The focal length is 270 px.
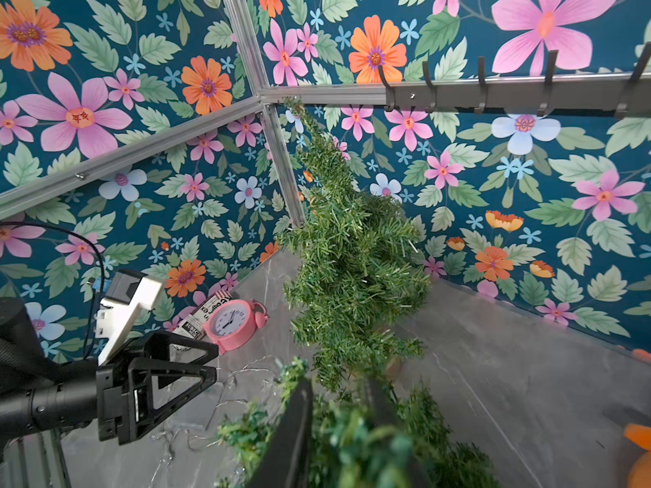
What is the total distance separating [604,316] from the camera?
0.476m

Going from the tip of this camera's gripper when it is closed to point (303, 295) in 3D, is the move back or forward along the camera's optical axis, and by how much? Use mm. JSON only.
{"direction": "forward", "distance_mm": 250}

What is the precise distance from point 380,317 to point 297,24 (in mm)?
568

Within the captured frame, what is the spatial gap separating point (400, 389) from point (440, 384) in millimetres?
70

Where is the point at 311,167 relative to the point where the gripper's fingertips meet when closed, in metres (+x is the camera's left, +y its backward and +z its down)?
(0.017, -0.197, -0.126)

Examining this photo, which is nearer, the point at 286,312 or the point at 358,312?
the point at 358,312

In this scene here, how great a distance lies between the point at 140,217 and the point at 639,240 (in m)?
0.904

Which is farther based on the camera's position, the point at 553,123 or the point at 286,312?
the point at 286,312

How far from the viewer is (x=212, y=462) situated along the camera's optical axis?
470mm

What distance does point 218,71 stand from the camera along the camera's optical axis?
2.111ft

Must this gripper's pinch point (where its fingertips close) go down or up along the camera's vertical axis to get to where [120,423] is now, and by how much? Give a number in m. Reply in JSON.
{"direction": "down", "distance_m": 0.114}

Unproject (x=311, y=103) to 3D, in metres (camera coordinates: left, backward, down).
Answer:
(0.033, -0.650, -0.315)

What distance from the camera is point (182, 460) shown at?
0.480m

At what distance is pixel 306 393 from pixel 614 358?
638mm

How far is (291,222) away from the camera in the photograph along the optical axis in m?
0.966

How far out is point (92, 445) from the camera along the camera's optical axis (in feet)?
1.739

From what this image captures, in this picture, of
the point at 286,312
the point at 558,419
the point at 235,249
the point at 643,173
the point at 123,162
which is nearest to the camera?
the point at 643,173

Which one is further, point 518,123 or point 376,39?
point 376,39

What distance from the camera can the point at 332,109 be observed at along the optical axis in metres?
0.622

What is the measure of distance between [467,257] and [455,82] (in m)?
0.340

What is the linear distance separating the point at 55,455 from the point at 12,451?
108mm

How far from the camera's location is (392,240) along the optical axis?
332 mm

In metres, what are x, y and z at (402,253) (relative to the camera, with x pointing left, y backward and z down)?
(-0.095, -0.336, 0.011)

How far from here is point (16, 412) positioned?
25.2cm

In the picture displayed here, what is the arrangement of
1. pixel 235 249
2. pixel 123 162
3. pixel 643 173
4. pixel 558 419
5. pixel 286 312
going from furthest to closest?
1. pixel 235 249
2. pixel 286 312
3. pixel 123 162
4. pixel 558 419
5. pixel 643 173

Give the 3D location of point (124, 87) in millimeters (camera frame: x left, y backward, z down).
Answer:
(388, -524, -282)

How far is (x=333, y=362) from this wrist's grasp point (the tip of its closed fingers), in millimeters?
315
